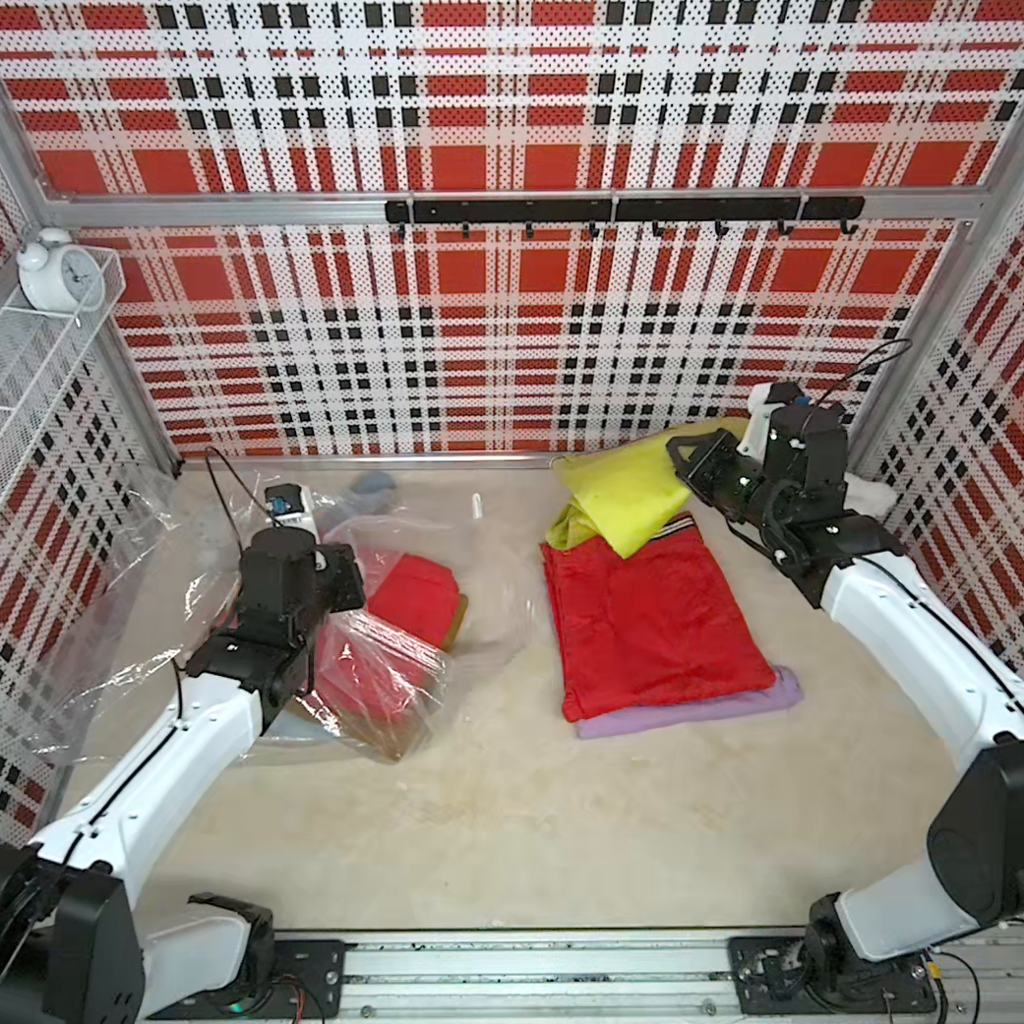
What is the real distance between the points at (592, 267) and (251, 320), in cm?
50.4
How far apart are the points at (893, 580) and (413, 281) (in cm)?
74.0
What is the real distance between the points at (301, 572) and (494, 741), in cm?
40.3
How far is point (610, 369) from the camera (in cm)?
116.9
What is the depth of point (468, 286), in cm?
103.4
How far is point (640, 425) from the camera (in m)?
1.26
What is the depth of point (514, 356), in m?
1.14
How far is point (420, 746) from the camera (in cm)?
85.0
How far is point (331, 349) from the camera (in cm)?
111.9
